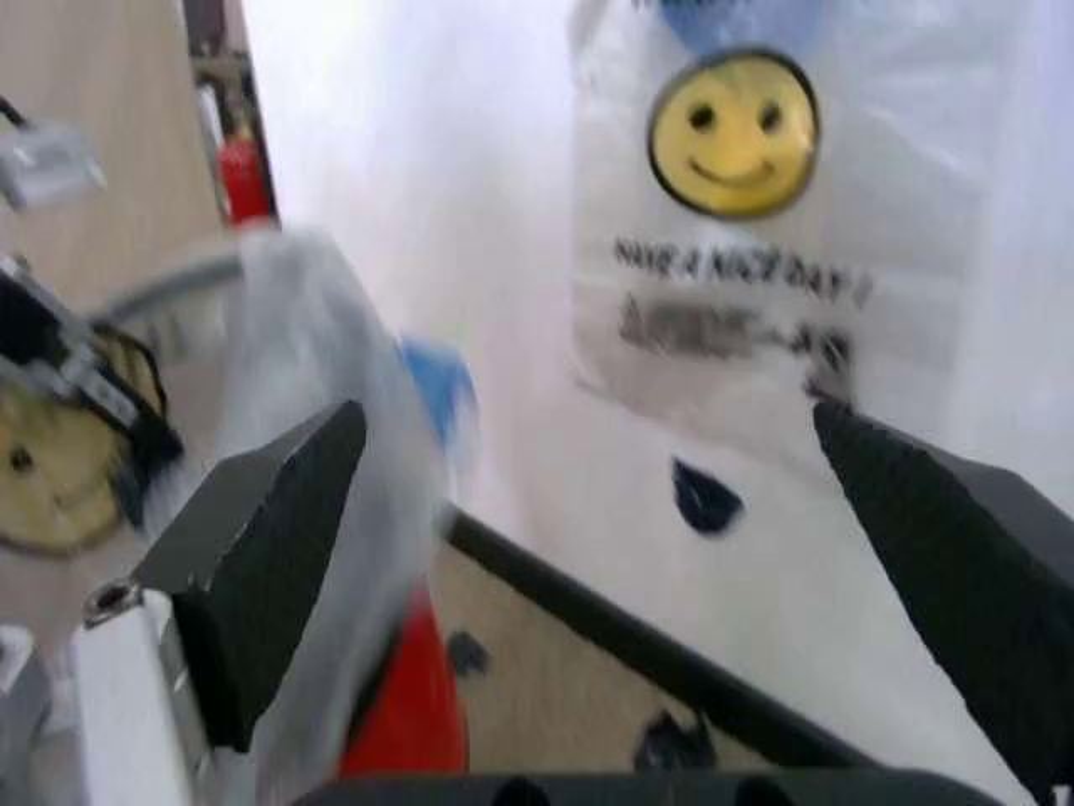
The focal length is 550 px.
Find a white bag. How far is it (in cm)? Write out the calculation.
Location: (777, 259)
Endpoints: (576, 232), (980, 232)
Apparent span = 980 − 576 = 404 px
Real span ≈ 29.4 cm
Distance = focal length × real span / apparent span = 550 × 29.4 / 404 = 40.0 cm
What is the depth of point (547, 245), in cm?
53.9
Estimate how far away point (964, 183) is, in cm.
29.9
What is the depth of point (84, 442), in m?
0.31
